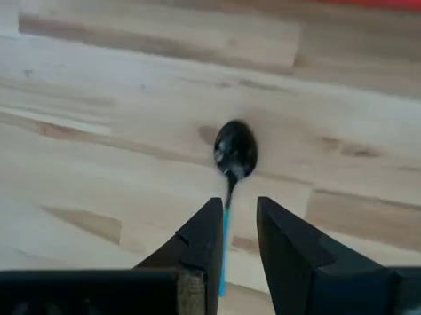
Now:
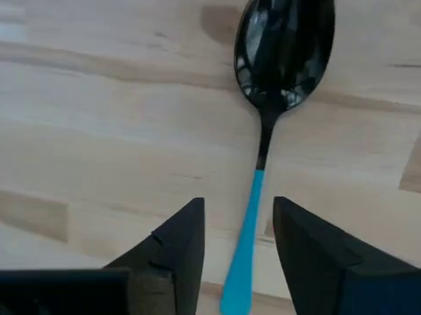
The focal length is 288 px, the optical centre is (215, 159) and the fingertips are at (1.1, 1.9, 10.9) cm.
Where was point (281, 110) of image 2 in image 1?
[238, 177]
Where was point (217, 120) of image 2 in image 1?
[205, 180]
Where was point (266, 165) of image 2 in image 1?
[231, 206]
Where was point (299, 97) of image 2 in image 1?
[246, 172]
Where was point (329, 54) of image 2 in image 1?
[257, 155]
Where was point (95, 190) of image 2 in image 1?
[138, 213]
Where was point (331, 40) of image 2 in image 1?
[256, 149]
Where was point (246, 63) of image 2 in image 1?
[220, 152]
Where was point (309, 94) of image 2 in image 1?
[252, 170]
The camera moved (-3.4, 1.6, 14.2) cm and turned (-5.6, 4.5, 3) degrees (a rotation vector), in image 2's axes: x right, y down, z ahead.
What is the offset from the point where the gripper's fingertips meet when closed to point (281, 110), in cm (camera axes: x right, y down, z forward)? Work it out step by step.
In image 1: (238, 177)
Lens distortion: small
With the camera's turn undone = (238, 177) rotated by (5.6, -4.5, -3) degrees = (215, 148)
Parallax in x = 215 − 281 = -66 px
Pixels from centre = 215 − 215 = 0 px
Depth = (focal length × move right − pixels from centre × move ahead) / parallax = (288 × (-3.4) − 0 × 14.2) / (-66) = (-979.2 − 0) / (-66) = -979.2 / (-66) = 14.8 cm
Right of the camera = (x − centre x) × depth / focal length = (281 − 215) × 14.8 / 288 = 3.4 cm
Down from the camera = (y − centre y) × depth / focal length = (110 − 159) × 14.8 / 288 = -2.5 cm
Offset = (right, down, depth) − fingertips = (3.4, -2.5, 14.8) − (1.1, 1.9, 10.9) = (2.3, -4.4, 3.9) cm
Between the fingers? no
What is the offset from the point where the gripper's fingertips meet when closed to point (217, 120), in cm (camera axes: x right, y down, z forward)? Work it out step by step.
In image 1: (205, 180)
Lens distortion: small
With the camera's turn undone = (205, 180) rotated by (5.6, -4.5, -3) degrees = (183, 153)
Parallax in x = 183 − 217 = -34 px
Pixels from centre = 183 − 215 = -32 px
Depth = (focal length × move right − pixels from centre × move ahead) / parallax = (288 × (-3.4) − (-32) × 14.2) / (-34) = (-979.2 − (-454.4)) / (-34) = -524.8 / (-34) = 15.4 cm
Right of the camera = (x − centre x) × depth / focal length = (217 − 215) × 15.4 / 288 = 0.1 cm
Down from the camera = (y − centre y) × depth / focal length = (120 − 159) × 15.4 / 288 = -2.1 cm
Offset = (right, down, depth) − fingertips = (0.1, -2.1, 15.4) − (1.1, 1.9, 10.9) = (-1.0, -4.0, 4.5) cm
Between the fingers? no
